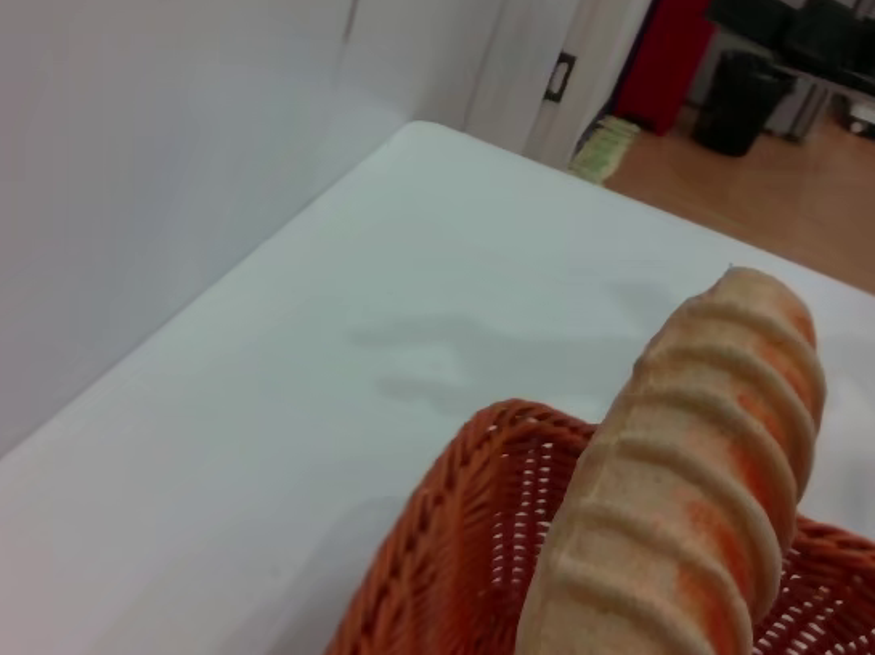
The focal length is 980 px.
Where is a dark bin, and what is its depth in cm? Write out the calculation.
Pixel: (748, 87)
Opposite edges: (710, 90), (766, 118)
Size in the image = sqrt((766 - 710)^2 + (118 - 90)^2) = 63 px
True size ≈ 16.2 cm
Depth = focal length * true size / size in the image = 980 * 16.2 / 63 = 252.0 cm
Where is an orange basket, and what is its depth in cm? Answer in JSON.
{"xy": [431, 622], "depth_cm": 35.4}
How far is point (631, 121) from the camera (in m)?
2.686
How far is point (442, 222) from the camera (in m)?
0.689
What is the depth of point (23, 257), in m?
0.392
